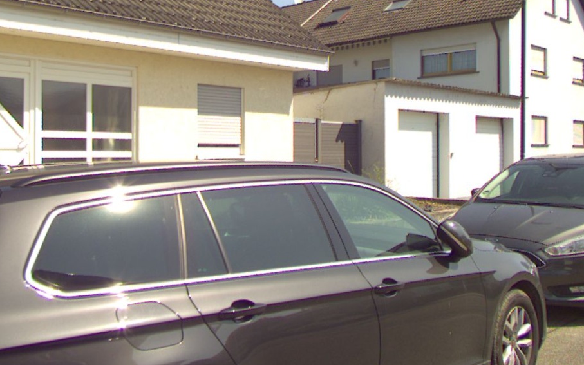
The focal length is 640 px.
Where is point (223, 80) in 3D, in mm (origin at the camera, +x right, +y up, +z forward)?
(-1242, 1757, 11289)

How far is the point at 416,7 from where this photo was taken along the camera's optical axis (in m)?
29.8

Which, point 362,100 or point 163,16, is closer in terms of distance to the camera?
point 163,16

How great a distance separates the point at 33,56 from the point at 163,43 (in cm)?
197

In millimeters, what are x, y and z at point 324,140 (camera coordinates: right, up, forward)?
(647, 867, 13856)

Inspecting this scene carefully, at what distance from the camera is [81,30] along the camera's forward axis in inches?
331

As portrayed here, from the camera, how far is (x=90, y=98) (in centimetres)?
931

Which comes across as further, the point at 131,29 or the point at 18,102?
the point at 131,29

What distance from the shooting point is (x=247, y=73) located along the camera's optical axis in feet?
38.6

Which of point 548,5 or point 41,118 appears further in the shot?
point 548,5

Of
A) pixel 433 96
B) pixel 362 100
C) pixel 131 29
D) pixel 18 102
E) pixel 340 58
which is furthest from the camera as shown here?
pixel 340 58

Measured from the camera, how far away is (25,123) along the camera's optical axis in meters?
8.54

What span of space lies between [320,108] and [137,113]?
6.49 m

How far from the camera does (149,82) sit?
396 inches

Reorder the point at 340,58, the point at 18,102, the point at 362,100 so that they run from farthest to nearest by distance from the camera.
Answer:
the point at 340,58 > the point at 362,100 > the point at 18,102

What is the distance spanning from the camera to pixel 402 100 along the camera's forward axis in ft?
48.8

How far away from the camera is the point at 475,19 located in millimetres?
26092

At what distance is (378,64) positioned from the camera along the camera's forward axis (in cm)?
3149

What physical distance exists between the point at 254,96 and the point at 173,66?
6.52 feet

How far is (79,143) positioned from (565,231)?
6.37 meters

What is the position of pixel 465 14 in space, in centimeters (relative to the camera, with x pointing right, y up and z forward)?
(695, 662, 2701)

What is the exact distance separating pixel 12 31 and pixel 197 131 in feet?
11.9

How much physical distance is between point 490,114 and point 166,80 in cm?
1151
